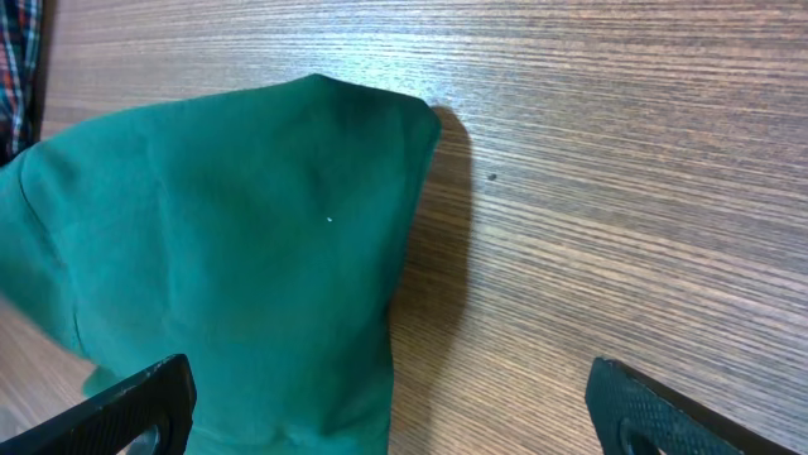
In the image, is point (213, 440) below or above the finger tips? Point (213, 440) appears below the finger tips in the image.
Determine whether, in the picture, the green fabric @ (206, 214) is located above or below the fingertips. In the picture, the green fabric @ (206, 214) is above the fingertips.
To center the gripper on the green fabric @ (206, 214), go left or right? Left, as far as I can tell.
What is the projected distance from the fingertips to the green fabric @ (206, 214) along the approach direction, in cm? That'd be 8 centimetres.
